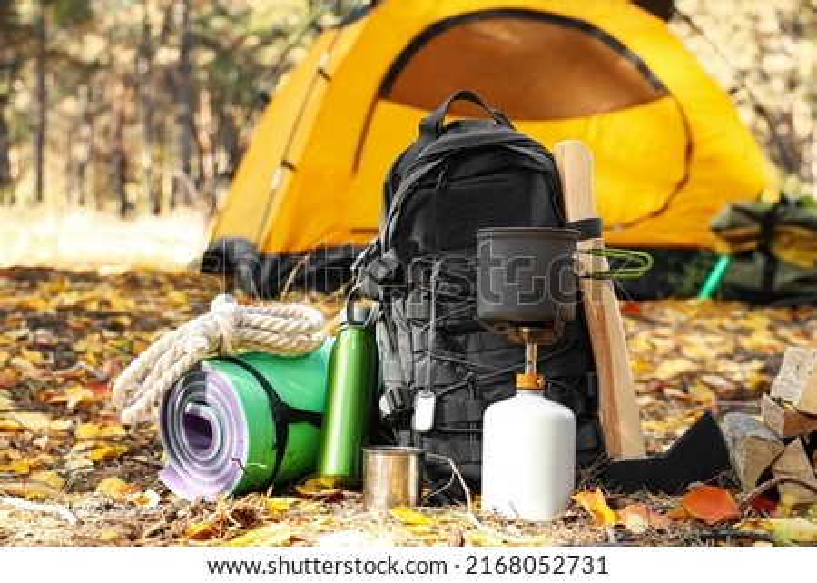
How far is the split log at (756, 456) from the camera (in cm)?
263.5
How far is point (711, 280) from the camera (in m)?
6.445
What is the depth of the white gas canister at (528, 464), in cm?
243.8
